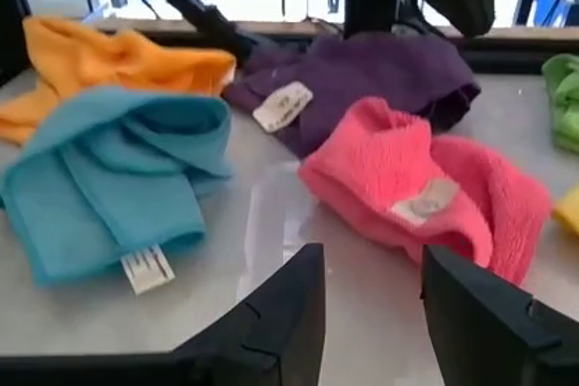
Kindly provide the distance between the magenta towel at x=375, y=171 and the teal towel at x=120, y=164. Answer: My estimate is 14.4 centimetres.
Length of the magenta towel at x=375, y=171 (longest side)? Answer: close to 13.2 centimetres
